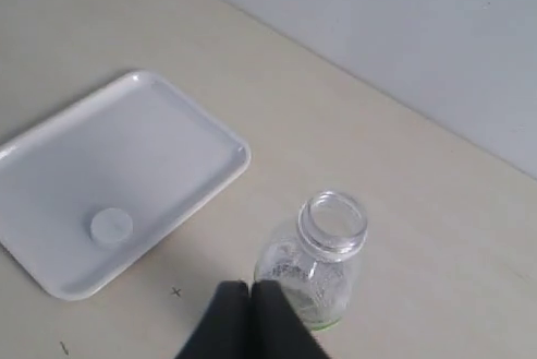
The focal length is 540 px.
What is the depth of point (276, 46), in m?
0.742
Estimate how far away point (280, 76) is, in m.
0.705
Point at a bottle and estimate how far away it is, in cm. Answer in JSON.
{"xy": [313, 255], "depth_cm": 31.6}
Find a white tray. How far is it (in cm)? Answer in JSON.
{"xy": [80, 193], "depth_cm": 55.2}
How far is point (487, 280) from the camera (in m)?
0.558
